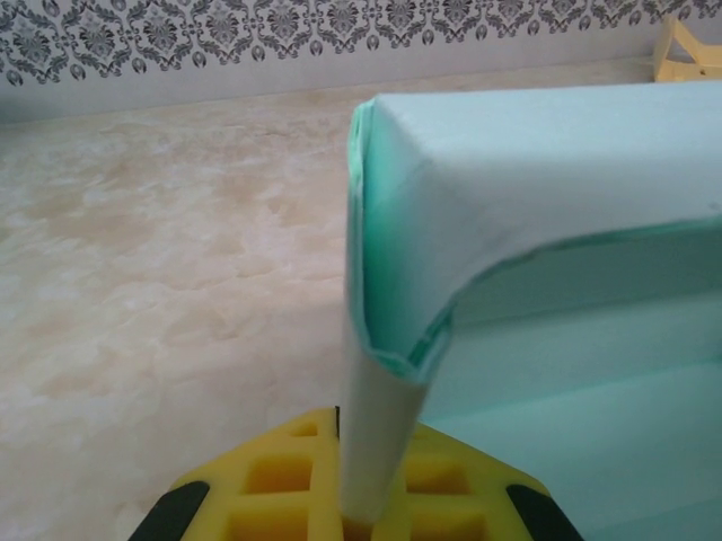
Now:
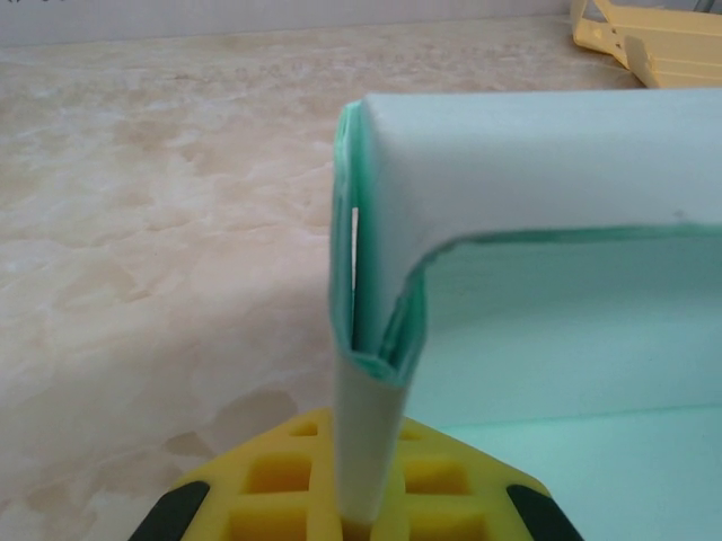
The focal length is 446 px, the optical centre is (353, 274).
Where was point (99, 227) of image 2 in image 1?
[199, 272]
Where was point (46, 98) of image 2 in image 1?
[161, 155]
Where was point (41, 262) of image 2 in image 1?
[153, 301]
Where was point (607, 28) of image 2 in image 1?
[694, 70]
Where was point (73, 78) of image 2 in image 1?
[183, 136]
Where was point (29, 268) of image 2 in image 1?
[144, 307]
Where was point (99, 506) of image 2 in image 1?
hidden
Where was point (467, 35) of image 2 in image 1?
[542, 82]
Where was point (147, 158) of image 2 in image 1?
[239, 210]
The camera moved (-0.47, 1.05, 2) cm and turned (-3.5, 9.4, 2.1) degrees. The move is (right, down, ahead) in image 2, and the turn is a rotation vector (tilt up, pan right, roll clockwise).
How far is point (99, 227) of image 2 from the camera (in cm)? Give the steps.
Same point in image 1: (199, 272)
Lens distortion: small
Without the rotation = (199, 272) rotated by (3.5, -9.4, -2.1) degrees = (110, 251)
Parallax in y = 251 − 227 = 24 px
Pixels from centre = 251 − 274 = -23 px
Depth = (focal length × move down − pixels from centre × move ahead) ÷ parallax = (446 × 1.05 − (-23) × 2) ÷ 24 = (468.3 − (-46)) ÷ 24 = 514.3 ÷ 24 = 21.4 cm
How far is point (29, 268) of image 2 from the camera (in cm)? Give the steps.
Same point in image 1: (144, 307)
Lens distortion: small
Without the rotation = (144, 307) rotated by (3.5, -9.4, -2.1) degrees = (48, 291)
Parallax in y = 291 − 268 = 23 px
Pixels from centre = 291 − 274 = 17 px
Depth = (focal length × move down − pixels from centre × move ahead) ÷ parallax = (446 × 1.05 − 17 × 2) ÷ 23 = (468.3 − 34) ÷ 23 = 434.3 ÷ 23 = 18.9 cm
